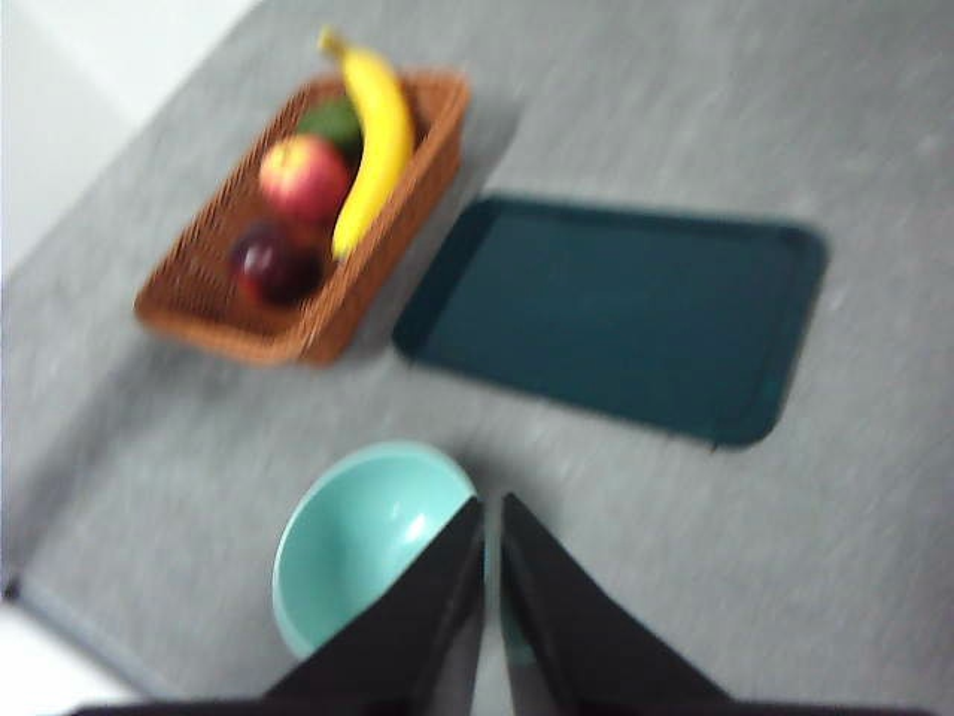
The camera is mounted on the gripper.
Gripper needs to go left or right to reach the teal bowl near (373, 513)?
Left
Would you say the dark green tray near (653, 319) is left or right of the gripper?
Right
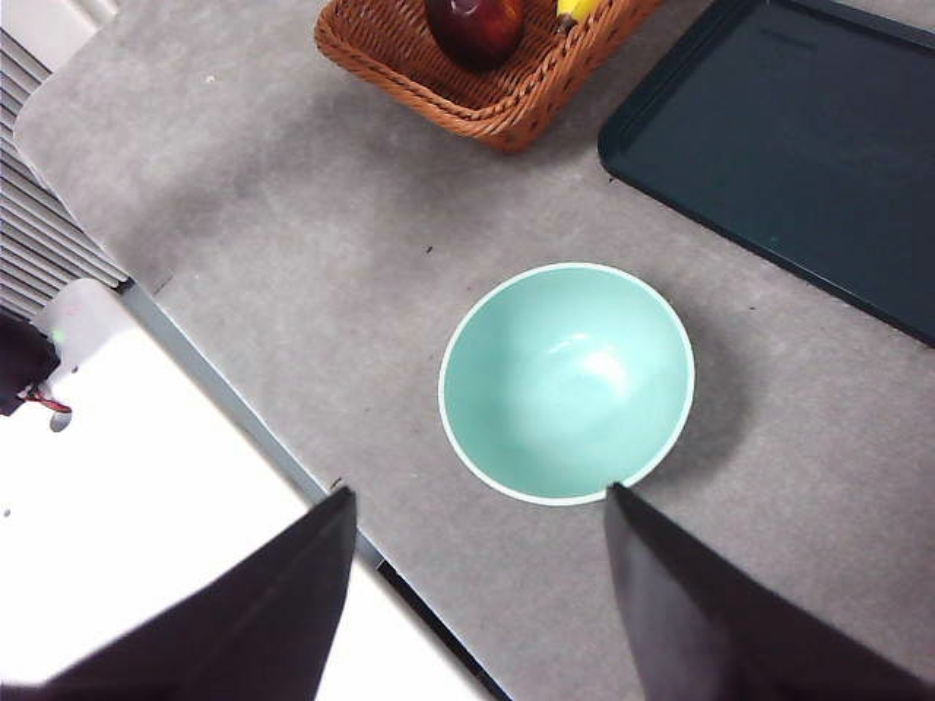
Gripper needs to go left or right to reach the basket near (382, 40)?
Left
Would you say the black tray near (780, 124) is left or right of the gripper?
Right
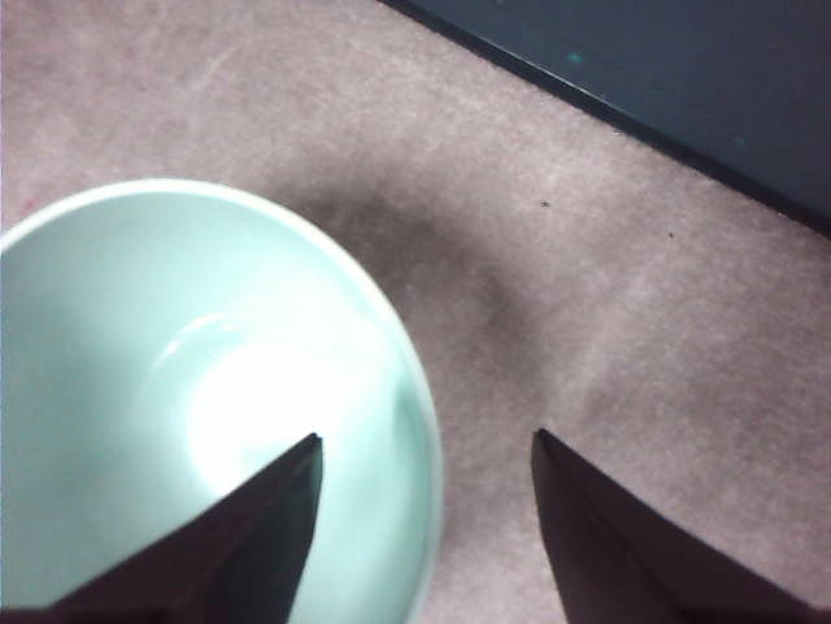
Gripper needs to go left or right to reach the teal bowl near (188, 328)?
Left
